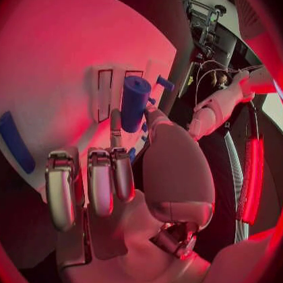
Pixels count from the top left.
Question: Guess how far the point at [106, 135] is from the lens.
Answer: 15.7 cm

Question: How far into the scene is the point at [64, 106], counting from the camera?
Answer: 6.9 cm

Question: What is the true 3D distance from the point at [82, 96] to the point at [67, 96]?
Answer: 1.8 cm

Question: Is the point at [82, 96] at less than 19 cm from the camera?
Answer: Yes

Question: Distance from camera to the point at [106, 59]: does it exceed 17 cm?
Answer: No

